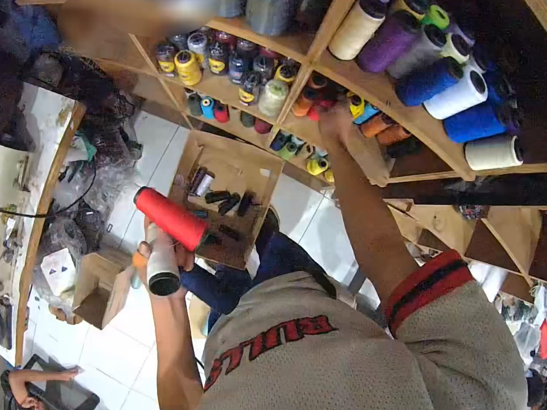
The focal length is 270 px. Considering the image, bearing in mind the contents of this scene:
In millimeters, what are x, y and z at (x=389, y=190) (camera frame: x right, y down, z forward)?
(333, -45, 708)

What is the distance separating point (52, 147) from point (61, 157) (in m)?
0.041

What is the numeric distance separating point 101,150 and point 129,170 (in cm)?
21.6

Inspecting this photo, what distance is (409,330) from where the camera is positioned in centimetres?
19.4

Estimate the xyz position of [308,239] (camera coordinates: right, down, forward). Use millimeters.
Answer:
(180, 170, 1335)

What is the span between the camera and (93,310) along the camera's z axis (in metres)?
0.999

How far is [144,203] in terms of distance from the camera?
0.327 metres

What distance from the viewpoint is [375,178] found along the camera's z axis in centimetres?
70.3

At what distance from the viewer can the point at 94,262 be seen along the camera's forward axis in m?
1.012

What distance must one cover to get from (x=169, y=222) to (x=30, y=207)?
52.5cm

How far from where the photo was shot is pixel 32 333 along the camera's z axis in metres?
1.104

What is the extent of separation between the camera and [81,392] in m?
1.042

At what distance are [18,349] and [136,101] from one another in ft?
4.162

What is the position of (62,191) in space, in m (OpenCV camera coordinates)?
(-0.958, -0.087, 0.944)

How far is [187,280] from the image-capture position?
35.3cm

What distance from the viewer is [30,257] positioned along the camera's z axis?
20.10 inches

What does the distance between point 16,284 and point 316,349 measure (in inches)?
33.65
